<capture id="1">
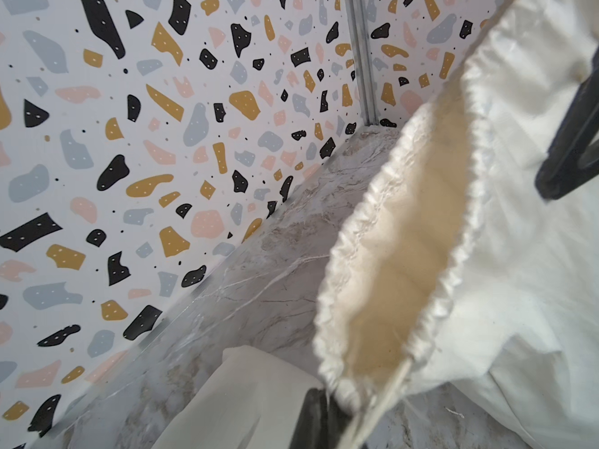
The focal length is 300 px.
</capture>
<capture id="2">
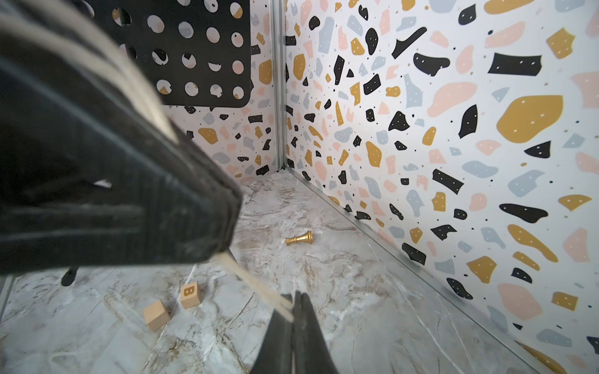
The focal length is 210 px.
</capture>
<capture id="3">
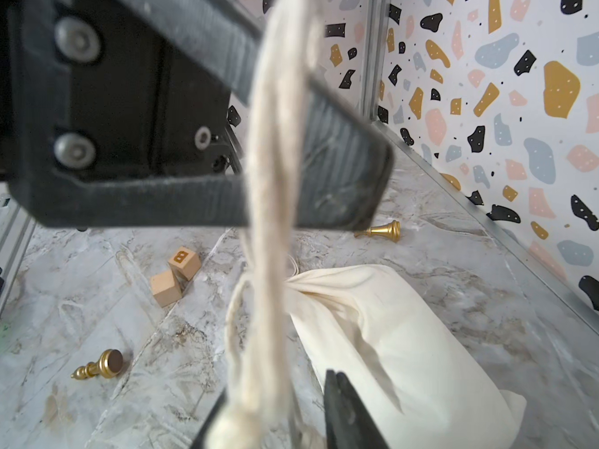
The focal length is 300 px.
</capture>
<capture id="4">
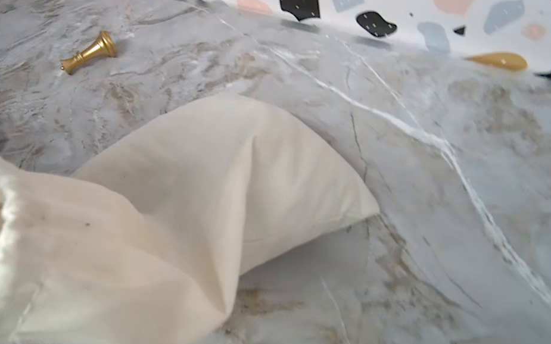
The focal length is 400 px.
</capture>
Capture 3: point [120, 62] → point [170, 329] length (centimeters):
37.8
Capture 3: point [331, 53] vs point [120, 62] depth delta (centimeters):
56.6
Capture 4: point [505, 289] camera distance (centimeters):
29.9
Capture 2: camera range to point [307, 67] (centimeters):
58.0
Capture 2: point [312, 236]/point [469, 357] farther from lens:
point [312, 236]
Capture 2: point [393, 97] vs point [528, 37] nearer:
point [528, 37]
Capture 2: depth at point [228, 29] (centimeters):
37.8
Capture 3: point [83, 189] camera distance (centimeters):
6.2
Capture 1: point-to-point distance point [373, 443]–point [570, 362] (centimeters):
20.5
